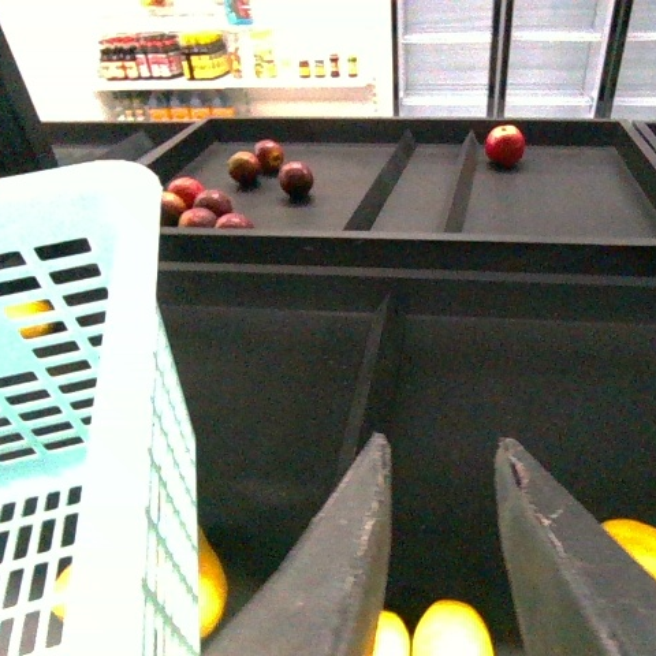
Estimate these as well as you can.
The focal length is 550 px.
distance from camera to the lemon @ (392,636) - 0.45 meters
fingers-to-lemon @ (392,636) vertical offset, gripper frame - down: 0.37 meters
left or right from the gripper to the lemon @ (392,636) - left
